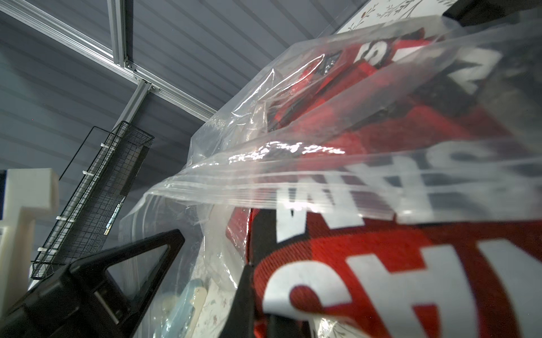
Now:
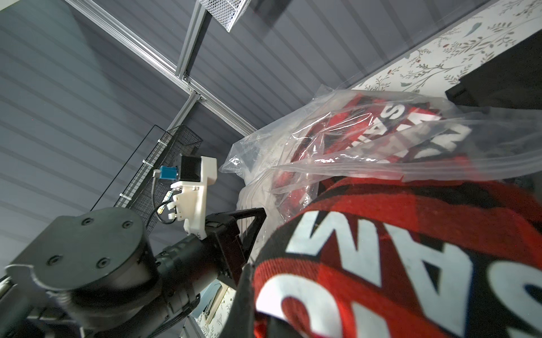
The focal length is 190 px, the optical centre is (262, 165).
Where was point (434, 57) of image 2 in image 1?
out of view
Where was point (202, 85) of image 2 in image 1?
[152, 72]
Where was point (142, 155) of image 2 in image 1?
[83, 165]
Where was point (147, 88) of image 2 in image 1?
[80, 82]
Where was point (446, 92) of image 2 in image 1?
[445, 14]
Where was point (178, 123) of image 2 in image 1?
[126, 121]
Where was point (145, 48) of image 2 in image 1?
[70, 33]
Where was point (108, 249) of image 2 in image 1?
moved
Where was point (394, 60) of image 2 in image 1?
[368, 1]
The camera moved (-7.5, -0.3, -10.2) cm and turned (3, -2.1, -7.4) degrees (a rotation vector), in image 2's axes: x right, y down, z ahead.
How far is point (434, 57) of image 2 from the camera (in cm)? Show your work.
Match in image 1: out of view, so can't triangulate
Estimated depth ≈ 37.9 cm
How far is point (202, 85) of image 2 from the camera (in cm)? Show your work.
Match in image 1: (152, 72)
Lens distortion: small, but non-square pixels can throw off triangulation
Estimated depth ≈ 82.7 cm
